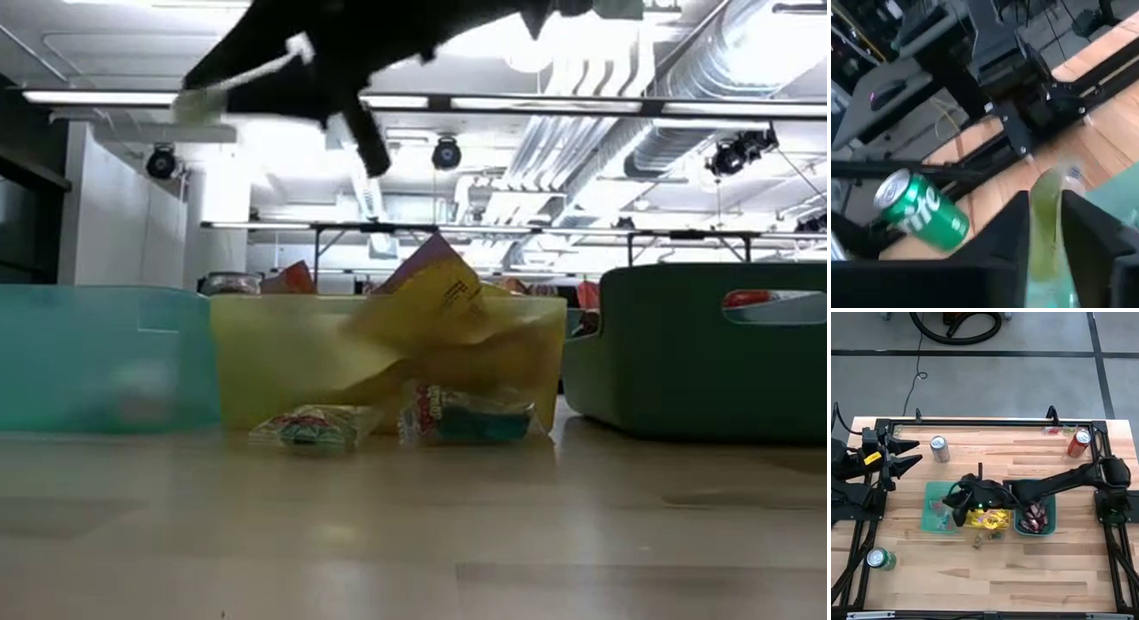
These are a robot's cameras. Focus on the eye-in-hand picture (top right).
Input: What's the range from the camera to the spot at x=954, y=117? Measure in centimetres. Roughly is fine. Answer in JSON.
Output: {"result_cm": 281}
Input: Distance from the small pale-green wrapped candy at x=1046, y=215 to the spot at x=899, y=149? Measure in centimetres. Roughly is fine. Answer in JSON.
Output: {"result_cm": 311}
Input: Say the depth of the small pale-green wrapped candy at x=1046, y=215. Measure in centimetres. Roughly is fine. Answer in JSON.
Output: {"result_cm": 11}
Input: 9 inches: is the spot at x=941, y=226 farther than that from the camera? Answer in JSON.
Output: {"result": true}
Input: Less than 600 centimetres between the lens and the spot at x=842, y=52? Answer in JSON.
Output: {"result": true}
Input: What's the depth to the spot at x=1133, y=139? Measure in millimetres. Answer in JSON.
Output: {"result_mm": 339}
